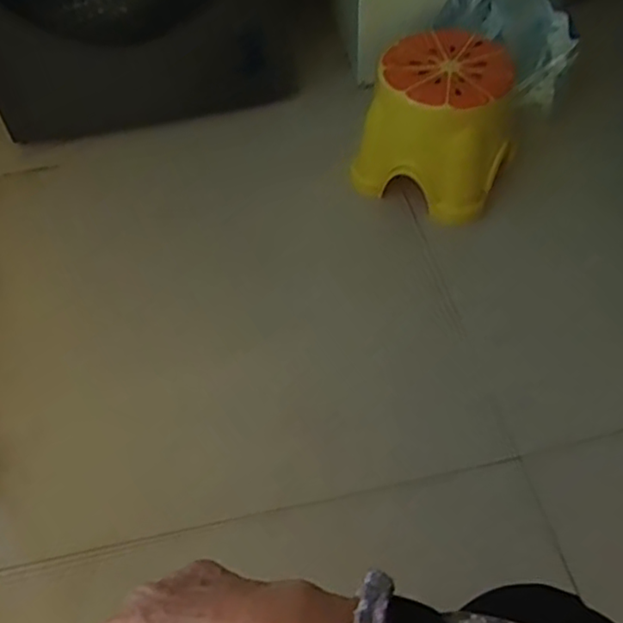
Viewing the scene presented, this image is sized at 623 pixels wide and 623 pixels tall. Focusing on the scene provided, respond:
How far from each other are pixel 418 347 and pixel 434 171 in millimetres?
353

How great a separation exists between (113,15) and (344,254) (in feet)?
1.999

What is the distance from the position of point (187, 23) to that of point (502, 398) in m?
0.921

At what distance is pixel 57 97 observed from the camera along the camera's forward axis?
1319mm

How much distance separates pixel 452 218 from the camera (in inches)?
49.05

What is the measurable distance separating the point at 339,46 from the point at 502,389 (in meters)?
0.783

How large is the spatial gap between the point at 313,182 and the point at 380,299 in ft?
0.889

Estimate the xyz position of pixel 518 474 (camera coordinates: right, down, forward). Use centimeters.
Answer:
(28.6, 22.5, 94.5)

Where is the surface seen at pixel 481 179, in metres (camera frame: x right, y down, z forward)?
(0.296, -0.230, 1.196)

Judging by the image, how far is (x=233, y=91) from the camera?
136.9 cm

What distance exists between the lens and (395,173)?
1.246 m

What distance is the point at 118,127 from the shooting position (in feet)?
4.536

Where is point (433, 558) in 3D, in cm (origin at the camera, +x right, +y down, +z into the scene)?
(18.6, 37.6, 104.0)

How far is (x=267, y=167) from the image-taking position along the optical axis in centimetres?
141.4

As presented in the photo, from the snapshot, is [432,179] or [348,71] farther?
[348,71]

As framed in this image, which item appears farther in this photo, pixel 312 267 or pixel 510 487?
pixel 312 267

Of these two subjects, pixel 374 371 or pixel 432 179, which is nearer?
pixel 432 179

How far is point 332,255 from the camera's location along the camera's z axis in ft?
4.625

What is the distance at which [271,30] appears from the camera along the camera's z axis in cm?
132.4

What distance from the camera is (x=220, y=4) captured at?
1.257 metres

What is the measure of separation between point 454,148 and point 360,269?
0.346 metres

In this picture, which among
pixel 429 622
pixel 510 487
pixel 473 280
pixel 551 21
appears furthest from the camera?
pixel 551 21

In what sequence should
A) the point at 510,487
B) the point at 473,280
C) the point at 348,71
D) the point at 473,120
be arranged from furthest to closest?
the point at 348,71, the point at 473,280, the point at 473,120, the point at 510,487
